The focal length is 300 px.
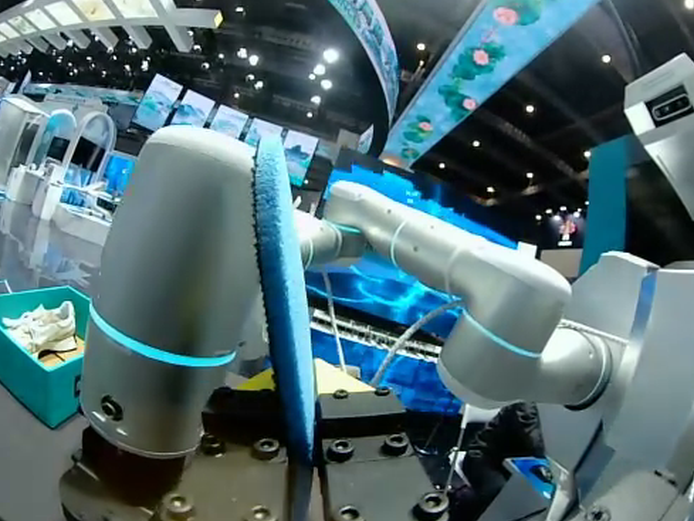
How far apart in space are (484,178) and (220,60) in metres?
6.638

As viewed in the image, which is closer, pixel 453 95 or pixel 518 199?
pixel 453 95

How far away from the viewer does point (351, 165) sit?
2308 mm

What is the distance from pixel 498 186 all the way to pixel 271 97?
19.493ft

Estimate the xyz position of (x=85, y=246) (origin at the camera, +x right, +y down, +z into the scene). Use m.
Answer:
(-4.126, -0.194, 3.442)

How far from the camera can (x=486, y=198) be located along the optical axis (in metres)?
6.885

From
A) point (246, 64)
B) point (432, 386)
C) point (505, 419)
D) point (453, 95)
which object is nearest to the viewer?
point (505, 419)

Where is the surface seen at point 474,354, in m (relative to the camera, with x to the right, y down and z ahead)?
(0.145, 0.105, 0.306)

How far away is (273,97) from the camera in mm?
6059

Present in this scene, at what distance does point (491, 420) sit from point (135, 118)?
26.037ft

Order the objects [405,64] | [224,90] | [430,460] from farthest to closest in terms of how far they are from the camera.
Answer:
[224,90]
[405,64]
[430,460]

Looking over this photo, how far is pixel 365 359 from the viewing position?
2.257 meters

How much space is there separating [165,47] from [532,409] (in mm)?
7695

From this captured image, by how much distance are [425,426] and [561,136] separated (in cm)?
536.7

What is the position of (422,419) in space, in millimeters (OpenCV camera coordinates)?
(748, 1514, 2532)

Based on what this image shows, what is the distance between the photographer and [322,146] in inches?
258.61

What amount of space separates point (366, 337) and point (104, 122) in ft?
18.359

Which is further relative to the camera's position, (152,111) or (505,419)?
(152,111)

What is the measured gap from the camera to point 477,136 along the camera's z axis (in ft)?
17.755

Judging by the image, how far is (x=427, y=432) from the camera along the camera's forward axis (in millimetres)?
2332

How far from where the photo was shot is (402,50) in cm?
379.3

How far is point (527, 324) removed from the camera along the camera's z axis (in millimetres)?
289

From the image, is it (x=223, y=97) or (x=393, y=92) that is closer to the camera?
(x=393, y=92)
